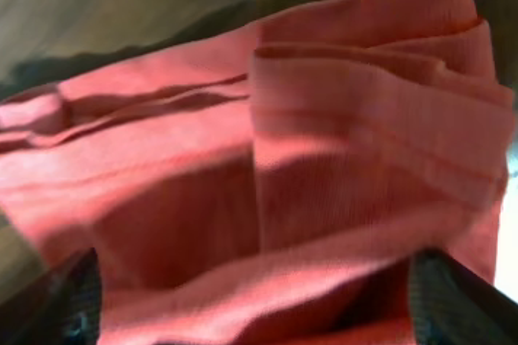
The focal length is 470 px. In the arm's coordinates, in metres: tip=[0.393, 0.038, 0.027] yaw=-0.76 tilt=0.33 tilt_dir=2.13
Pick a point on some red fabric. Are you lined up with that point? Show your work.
Red fabric: at (264, 157)
Going straight down, the gripper lands at: (266, 252)
Gap right in the image ~ -0.004 m
Gap up in the image ~ 0.017 m
Image right, in the arm's axes = (cos(yaw), sin(yaw)) = (cos(-0.76), sin(-0.76)) = (0.725, -0.689)
Image up, in the arm's axes = (-sin(yaw), cos(yaw)) = (0.689, 0.725)
Move = gap right * image right + gap up * image up = -0.004 * (0.725, -0.689) + 0.017 * (0.689, 0.725) = (0.009, 0.015) m
New position = tip + move = (0.393, 0.038) + (0.009, 0.015) = (0.402, 0.053) m
Distance to move = sqrt(0.009**2 + 0.015**2) = 0.017 m
Lined up (within 0.02 m)? 0.017 < 0.02, so yes
